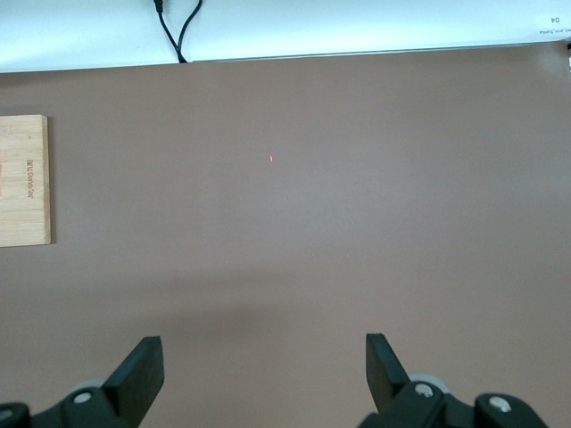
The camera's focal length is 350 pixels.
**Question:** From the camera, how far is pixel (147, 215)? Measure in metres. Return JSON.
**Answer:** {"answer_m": 0.636}

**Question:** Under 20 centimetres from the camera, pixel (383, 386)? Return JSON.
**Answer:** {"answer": true}

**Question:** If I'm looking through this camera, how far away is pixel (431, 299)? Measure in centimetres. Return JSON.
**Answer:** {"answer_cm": 64.0}

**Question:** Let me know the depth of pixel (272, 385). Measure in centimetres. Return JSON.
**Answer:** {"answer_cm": 62.8}

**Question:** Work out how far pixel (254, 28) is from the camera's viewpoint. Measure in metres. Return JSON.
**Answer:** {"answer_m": 0.651}

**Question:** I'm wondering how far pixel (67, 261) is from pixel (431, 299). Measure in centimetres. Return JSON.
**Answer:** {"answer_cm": 67.6}

